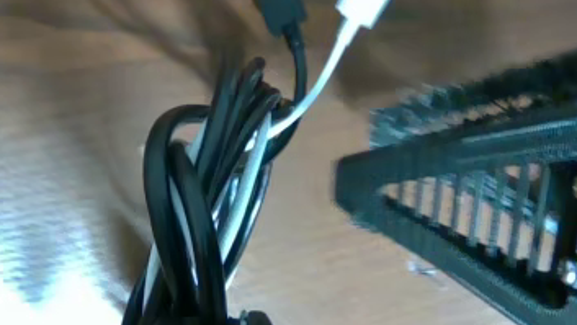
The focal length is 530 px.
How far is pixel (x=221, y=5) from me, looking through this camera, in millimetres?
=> I'd estimate 205 mm.
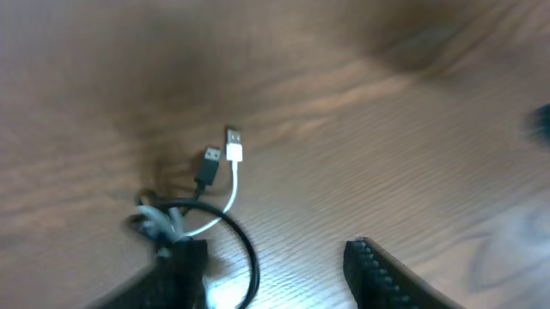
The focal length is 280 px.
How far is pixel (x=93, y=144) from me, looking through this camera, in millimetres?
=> I'd estimate 216 mm.
